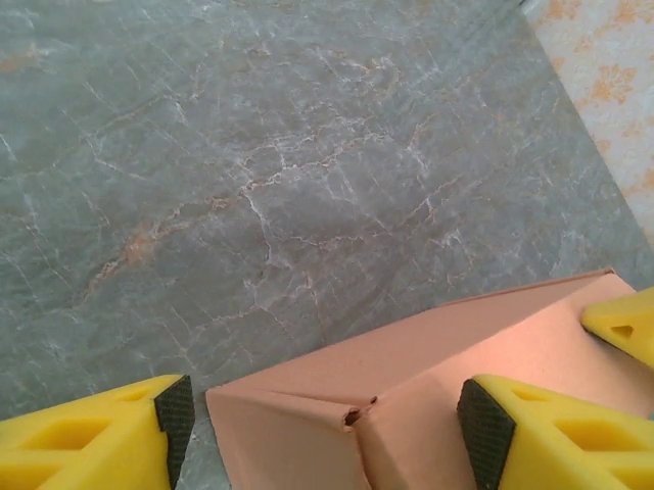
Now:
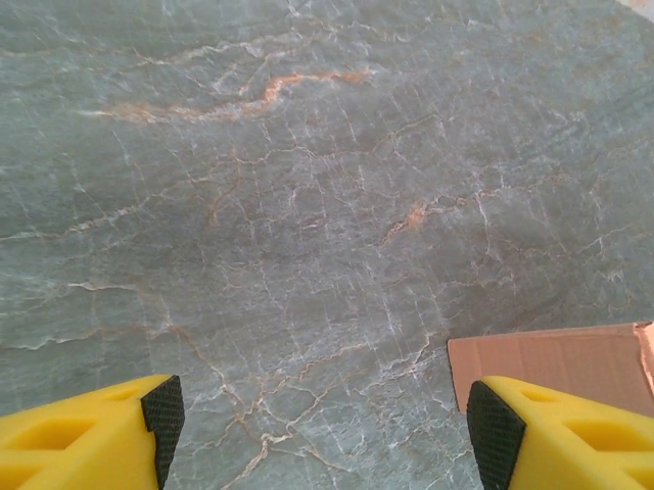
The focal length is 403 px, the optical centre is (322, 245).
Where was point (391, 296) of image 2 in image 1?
[105, 375]
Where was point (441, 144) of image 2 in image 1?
[180, 133]
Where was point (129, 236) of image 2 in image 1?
out of view
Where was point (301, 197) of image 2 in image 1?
out of view
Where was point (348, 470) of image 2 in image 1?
out of view
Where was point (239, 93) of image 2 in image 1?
out of view
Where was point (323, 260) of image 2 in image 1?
out of view
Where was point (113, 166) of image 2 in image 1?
out of view
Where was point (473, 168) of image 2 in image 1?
[236, 155]
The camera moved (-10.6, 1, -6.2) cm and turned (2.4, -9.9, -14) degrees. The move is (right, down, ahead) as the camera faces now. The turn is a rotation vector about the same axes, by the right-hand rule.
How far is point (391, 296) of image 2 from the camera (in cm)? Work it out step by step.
Match in image 1: (105, 375)
Lens distortion: small
With the camera's turn undone = (105, 375) rotated by (-2.4, 9.9, 14) degrees = (161, 338)
Parallax in x = 161 - 391 = -230 px
Pixels from centre = 161 - 322 = -161 px
Depth = (focal length * move right - pixels from centre * move ahead) / parallax = (403 * (-10.6) - (-161) * (-6.2)) / (-230) = (-4271.8 - 998.2) / (-230) = -5270 / (-230) = 22.9 cm
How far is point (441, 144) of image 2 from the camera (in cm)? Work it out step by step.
Match in image 1: (180, 133)
Lens distortion: small
With the camera's turn undone = (180, 133) rotated by (-2.4, 9.9, 14) degrees = (282, 134)
Parallax in x = 282 - 441 = -159 px
Pixels from centre = 282 - 322 = -40 px
Depth = (focal length * move right - pixels from centre * move ahead) / parallax = (403 * (-10.6) - (-40) * (-6.2)) / (-159) = (-4271.8 - 248) / (-159) = -4519.8 / (-159) = 28.4 cm
